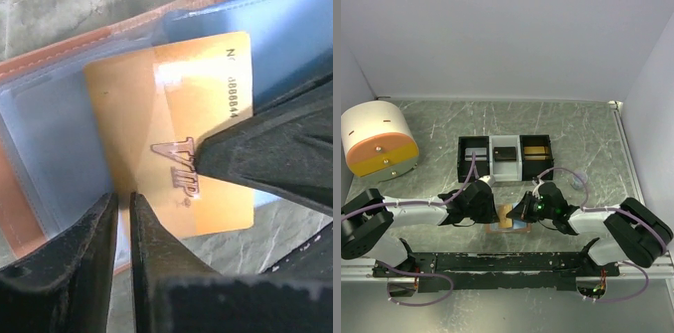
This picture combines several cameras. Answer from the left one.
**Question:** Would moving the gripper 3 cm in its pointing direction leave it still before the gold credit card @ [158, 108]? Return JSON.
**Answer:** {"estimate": false}

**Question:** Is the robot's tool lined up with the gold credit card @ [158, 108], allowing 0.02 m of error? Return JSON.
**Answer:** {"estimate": false}

